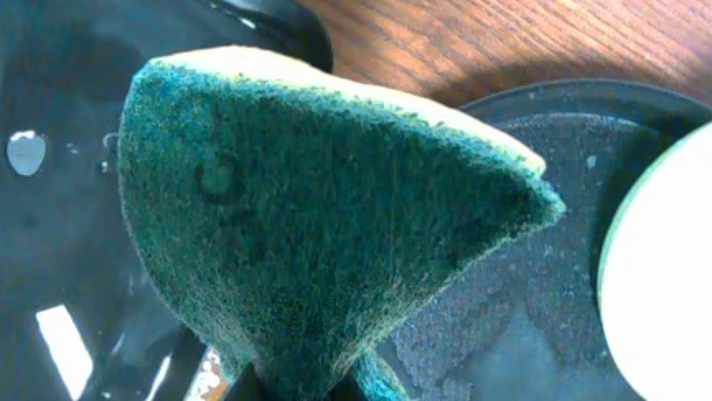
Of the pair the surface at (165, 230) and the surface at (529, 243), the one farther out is the surface at (529, 243).
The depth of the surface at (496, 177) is 79 mm.
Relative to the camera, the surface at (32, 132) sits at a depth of 225 mm.
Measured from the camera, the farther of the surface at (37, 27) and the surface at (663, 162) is the surface at (663, 162).
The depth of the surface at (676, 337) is 319 mm.
